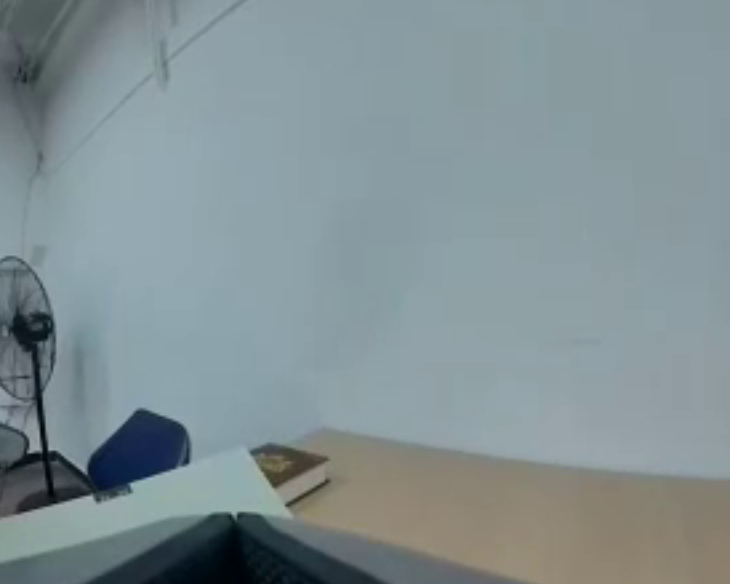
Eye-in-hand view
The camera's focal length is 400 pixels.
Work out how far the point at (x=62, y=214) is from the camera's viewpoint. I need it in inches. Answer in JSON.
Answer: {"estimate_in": 79.6}
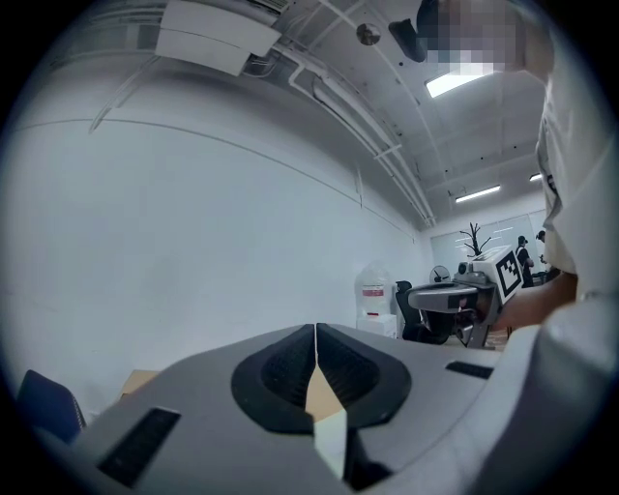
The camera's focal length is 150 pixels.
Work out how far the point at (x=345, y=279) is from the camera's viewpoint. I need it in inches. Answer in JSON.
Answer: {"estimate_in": 50.4}
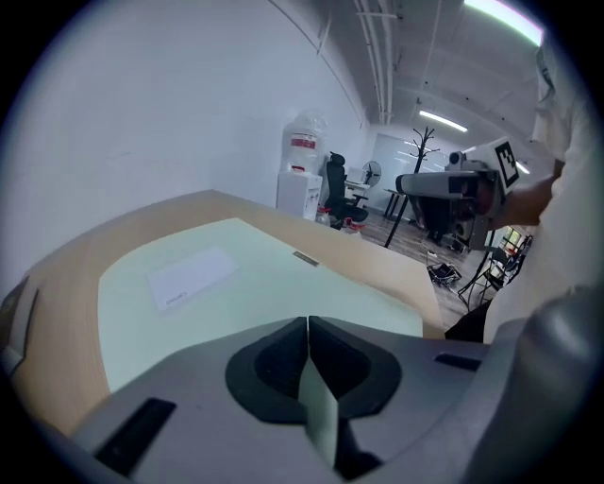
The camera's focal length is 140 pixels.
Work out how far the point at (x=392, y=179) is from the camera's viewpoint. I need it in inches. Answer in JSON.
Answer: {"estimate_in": 144.3}
